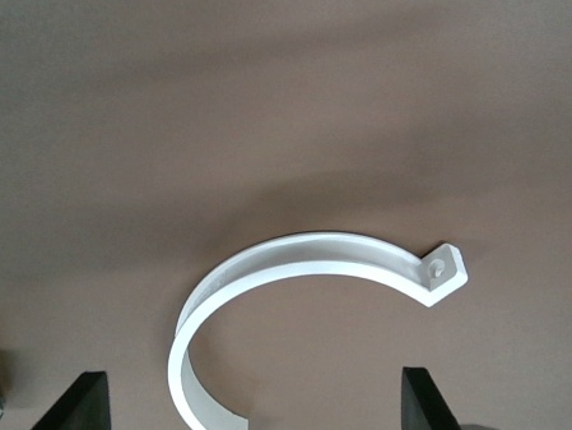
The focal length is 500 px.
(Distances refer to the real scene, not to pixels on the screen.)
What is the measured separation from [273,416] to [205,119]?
201 millimetres

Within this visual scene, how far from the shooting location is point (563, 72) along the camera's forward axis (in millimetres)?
208

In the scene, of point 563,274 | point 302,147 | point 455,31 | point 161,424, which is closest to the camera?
point 455,31

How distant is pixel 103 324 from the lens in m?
0.27

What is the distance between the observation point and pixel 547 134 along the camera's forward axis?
0.733 ft

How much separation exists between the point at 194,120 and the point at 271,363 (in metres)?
0.15

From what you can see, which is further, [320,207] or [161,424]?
[161,424]

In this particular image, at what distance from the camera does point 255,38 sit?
0.643 feet

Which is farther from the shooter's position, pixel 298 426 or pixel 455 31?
pixel 298 426

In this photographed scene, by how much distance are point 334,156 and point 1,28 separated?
0.15 metres

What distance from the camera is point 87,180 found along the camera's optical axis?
0.23 m

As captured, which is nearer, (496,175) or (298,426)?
(496,175)

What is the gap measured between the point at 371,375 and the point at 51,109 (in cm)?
22.8

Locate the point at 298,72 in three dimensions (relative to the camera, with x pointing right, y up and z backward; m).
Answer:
(0.005, 0.060, -0.204)

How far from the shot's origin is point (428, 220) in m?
0.24

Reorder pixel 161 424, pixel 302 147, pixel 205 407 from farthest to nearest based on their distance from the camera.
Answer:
pixel 161 424 → pixel 205 407 → pixel 302 147

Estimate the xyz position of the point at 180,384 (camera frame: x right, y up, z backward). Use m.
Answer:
(-0.057, -0.091, -0.271)

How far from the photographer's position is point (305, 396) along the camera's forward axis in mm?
309

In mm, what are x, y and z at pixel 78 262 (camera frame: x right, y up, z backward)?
(-104, -23, -250)

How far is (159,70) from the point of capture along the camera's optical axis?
20.1 centimetres

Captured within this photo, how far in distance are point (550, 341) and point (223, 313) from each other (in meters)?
0.19

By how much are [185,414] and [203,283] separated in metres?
0.08

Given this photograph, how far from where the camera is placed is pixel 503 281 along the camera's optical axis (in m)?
0.27
